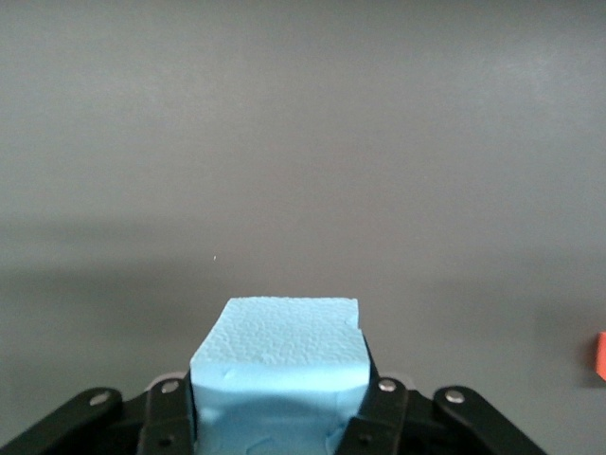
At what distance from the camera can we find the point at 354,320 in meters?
0.138

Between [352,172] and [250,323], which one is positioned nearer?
[250,323]

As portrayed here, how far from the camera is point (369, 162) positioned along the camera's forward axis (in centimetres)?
47.6

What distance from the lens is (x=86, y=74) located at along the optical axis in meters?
0.483

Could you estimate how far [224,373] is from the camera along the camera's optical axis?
109mm

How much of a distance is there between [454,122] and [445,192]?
88 millimetres

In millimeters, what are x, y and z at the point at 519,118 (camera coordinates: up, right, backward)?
(136, 265, -450)

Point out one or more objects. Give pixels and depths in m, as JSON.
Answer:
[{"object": "light blue block", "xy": [278, 356], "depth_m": 0.112}]

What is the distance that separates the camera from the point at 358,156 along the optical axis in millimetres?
476

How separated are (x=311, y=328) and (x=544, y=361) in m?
0.529

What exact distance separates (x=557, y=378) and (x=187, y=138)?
613 millimetres

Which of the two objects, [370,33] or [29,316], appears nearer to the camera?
[370,33]

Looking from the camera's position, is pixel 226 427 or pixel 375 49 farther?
pixel 375 49

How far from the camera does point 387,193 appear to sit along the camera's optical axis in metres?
0.482

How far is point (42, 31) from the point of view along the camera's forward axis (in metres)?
0.477

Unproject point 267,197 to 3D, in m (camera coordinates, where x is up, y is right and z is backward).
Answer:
(0.042, -0.051, -0.496)

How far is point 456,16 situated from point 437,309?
1.225ft

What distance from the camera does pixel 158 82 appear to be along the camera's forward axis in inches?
18.80
